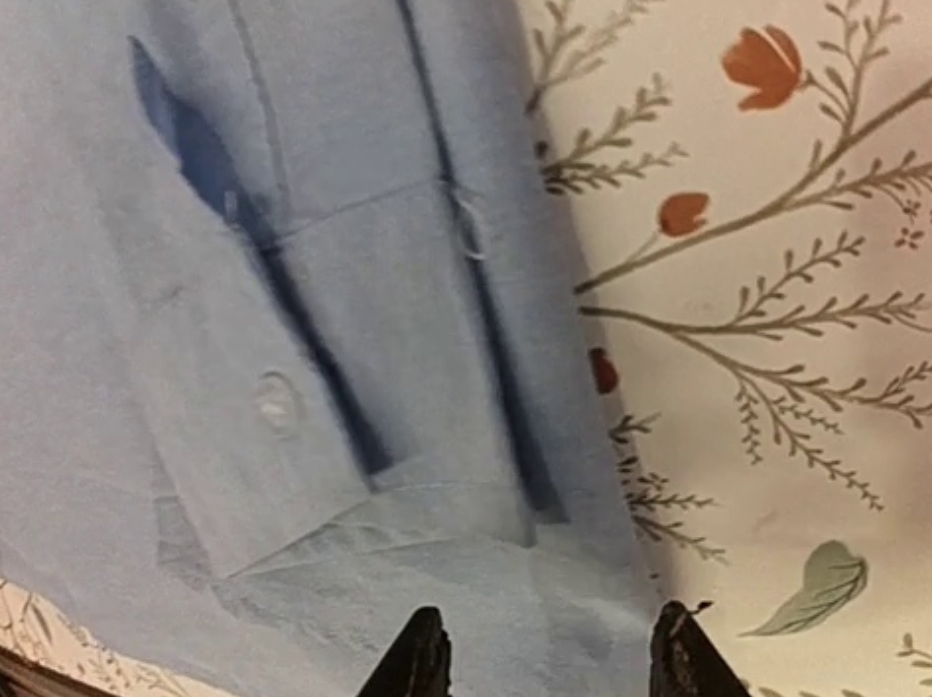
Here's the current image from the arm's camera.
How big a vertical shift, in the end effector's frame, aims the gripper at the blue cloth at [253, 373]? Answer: Up by 14 mm.
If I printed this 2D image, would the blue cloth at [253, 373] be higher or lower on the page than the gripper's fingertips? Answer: Higher.
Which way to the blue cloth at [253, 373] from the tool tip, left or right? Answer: Left.
